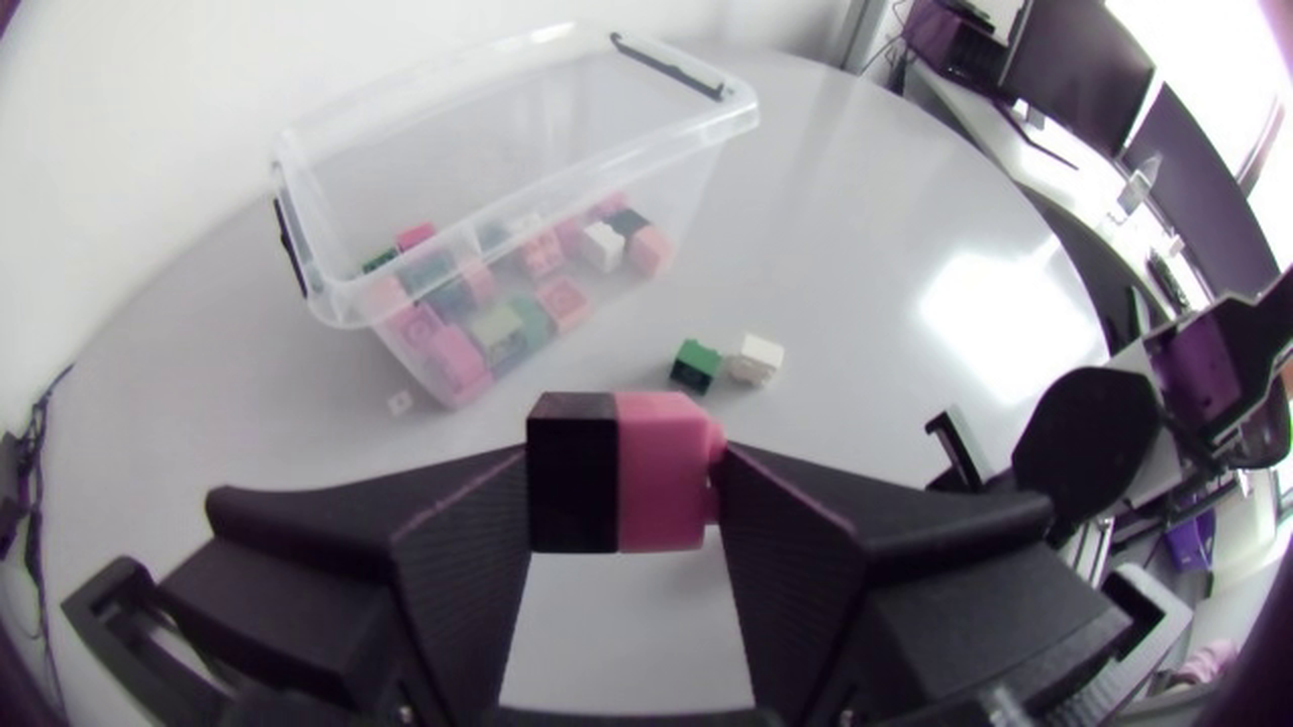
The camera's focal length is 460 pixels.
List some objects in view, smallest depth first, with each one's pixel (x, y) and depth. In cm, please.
- pink toy block: [667, 443]; 9.1 cm
- pink toy block: [421, 322]; 21.2 cm
- pink toy block: [477, 277]; 21.7 cm
- pink toy block: [542, 255]; 24.4 cm
- pink toy block: [570, 231]; 24.5 cm
- pink toy block: [451, 352]; 25.0 cm
- green toy block: [498, 332]; 27.3 cm
- white toy block: [603, 247]; 28.9 cm
- pink toy block: [560, 297]; 30.3 cm
- green toy block: [538, 328]; 31.2 cm
- green toy block: [695, 366]; 31.6 cm
- white toy block: [758, 360]; 32.4 cm
- pink toy block: [651, 253]; 35.4 cm
- clear plastic storage box: [471, 211]; 37.6 cm

